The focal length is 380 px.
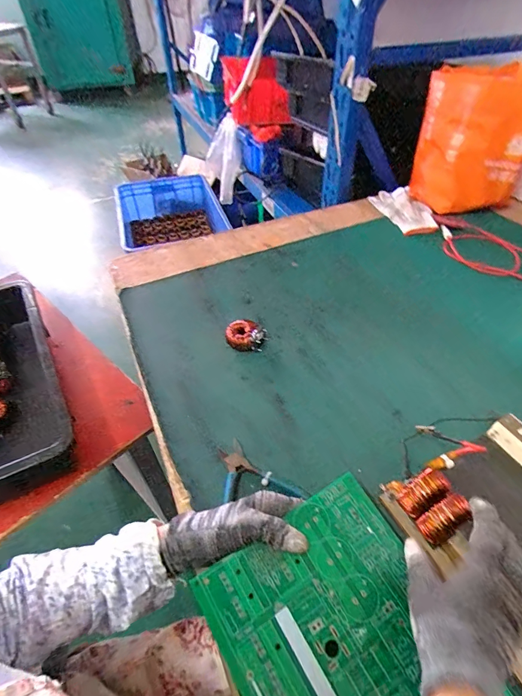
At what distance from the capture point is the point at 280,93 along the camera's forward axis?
1.296m

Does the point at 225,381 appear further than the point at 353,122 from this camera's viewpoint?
No

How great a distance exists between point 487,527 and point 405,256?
1.844 ft

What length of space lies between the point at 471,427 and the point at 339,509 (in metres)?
0.225

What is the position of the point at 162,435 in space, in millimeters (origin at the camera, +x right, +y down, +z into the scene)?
(-129, 116, 493)

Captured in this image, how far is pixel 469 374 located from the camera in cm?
54.8

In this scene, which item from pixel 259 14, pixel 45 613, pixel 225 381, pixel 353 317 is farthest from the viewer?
pixel 259 14

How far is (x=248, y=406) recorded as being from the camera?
519 millimetres

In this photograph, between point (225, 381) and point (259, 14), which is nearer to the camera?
point (225, 381)

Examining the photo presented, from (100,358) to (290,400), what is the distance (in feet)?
1.153

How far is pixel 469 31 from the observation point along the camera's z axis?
0.960 metres

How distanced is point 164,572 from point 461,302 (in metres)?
0.622

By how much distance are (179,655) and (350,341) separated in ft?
1.542

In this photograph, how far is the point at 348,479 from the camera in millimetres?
389

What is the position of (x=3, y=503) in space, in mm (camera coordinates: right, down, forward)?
(-311, 190, 457)

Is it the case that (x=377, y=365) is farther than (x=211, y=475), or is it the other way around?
(x=377, y=365)

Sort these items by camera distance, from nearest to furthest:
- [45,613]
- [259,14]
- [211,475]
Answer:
[45,613] → [211,475] → [259,14]

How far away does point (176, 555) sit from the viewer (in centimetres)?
35.1

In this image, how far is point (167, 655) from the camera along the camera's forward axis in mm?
416

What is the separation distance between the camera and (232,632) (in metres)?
0.308

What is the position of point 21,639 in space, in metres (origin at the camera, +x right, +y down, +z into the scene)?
(-0.201, 0.246, 0.313)

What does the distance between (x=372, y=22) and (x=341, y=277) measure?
50.7 cm

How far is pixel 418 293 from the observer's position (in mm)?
680
